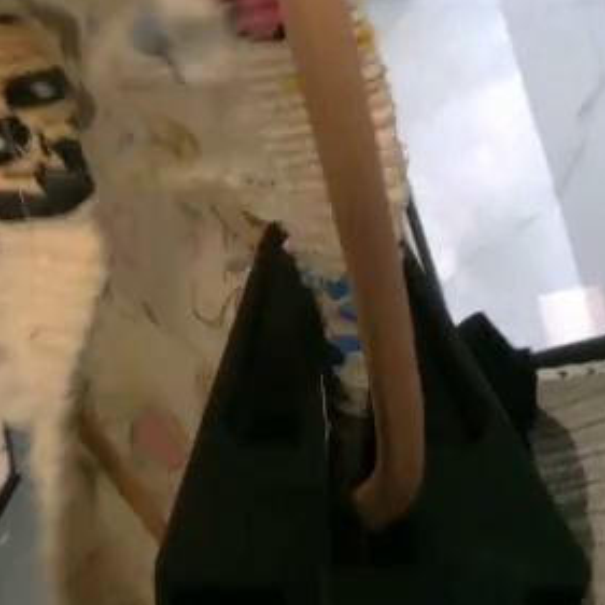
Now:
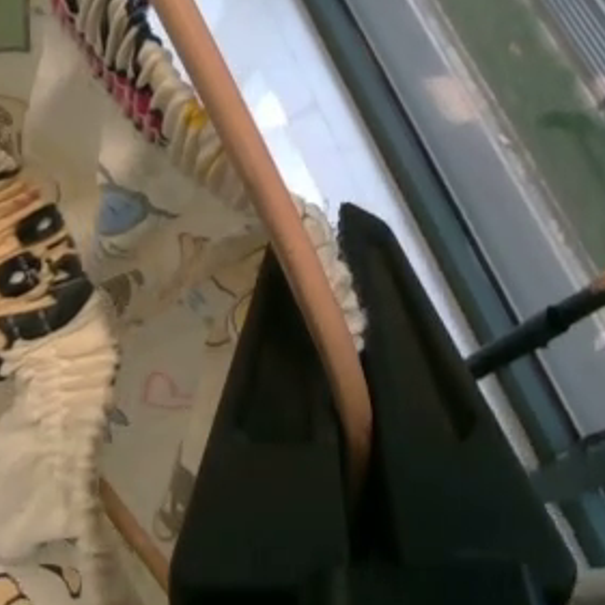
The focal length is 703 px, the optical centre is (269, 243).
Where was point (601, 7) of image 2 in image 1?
out of view
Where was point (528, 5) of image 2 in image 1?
out of view
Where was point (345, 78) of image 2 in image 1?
out of view
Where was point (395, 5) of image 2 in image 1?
out of view
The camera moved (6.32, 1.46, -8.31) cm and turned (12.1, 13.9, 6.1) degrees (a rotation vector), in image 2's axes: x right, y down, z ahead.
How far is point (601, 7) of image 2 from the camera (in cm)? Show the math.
In image 1: out of view, so can't triangulate
Estimated depth: about 127.2 cm
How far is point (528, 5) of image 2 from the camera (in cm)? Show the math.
In image 1: out of view, so can't triangulate
Estimated depth: about 139.5 cm
